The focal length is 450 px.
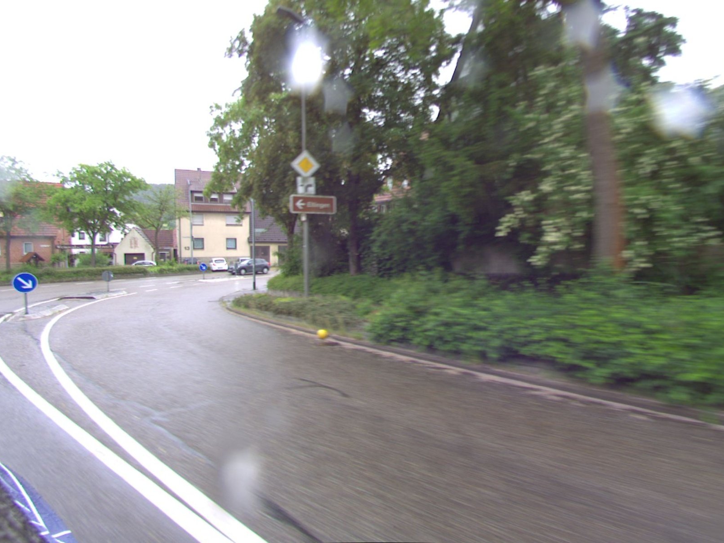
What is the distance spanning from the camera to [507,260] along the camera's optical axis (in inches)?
408

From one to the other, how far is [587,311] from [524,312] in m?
1.03

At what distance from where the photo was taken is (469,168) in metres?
8.36

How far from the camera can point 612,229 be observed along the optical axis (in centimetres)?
722

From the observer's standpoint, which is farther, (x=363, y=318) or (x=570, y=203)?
(x=363, y=318)

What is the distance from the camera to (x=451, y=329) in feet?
22.5

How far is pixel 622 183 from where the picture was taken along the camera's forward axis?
580 centimetres

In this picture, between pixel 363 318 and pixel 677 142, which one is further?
pixel 363 318

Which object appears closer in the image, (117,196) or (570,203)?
(570,203)

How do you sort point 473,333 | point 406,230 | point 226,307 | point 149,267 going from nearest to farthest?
point 473,333 → point 406,230 → point 226,307 → point 149,267

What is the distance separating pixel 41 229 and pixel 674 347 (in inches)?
1895

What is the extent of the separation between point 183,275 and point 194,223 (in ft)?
44.5

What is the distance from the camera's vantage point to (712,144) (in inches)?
265

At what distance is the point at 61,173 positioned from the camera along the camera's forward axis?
39.8m

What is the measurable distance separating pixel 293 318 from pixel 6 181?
117ft

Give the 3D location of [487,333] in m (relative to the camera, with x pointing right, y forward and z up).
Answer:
(1.74, 6.20, -0.84)

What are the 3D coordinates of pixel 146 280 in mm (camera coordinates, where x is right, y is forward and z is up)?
(-18363, 39582, -744)

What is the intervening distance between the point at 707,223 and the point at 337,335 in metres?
6.68

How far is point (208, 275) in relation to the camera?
45.5m

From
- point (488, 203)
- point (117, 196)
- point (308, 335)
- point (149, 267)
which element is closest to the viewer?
point (488, 203)

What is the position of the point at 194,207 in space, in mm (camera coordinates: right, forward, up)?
(-19947, 55092, 7468)

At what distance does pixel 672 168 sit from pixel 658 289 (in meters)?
2.76

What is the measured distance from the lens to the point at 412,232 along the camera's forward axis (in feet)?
37.7
